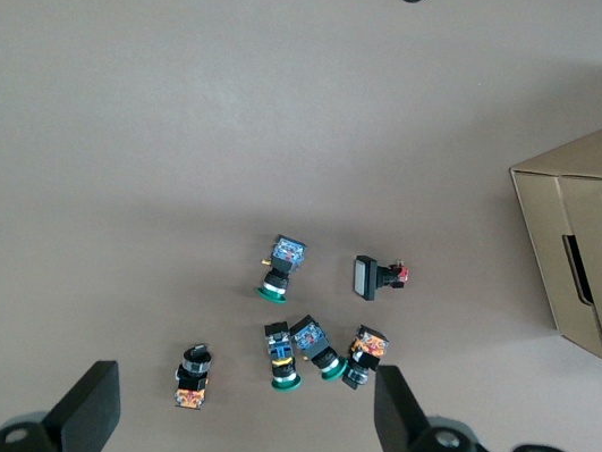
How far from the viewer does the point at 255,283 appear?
1.822 feet

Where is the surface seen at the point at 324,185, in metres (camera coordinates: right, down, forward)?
(0.029, -0.050, 0.546)

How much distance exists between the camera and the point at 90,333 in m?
0.54

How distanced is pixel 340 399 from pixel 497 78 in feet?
1.51

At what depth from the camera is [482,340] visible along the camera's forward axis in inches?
23.92

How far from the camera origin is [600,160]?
0.47 meters

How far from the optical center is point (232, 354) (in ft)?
1.86

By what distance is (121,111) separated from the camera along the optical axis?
0.50 m

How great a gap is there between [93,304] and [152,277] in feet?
0.27

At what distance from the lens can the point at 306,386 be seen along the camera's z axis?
1.926 ft

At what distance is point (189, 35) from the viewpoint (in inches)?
19.58

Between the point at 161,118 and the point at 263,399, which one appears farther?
the point at 263,399

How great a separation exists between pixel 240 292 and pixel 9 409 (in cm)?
33.0

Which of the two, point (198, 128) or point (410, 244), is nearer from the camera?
point (198, 128)

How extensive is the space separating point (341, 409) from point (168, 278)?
290mm

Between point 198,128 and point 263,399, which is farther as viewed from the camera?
point 263,399

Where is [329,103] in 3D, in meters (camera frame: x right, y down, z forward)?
(0.034, -0.148, 0.530)

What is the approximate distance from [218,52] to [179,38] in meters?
0.05

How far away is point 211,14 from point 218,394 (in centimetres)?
47.2

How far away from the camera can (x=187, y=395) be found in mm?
540

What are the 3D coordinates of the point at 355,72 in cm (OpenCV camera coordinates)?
(6.5, -18.6, 52.8)
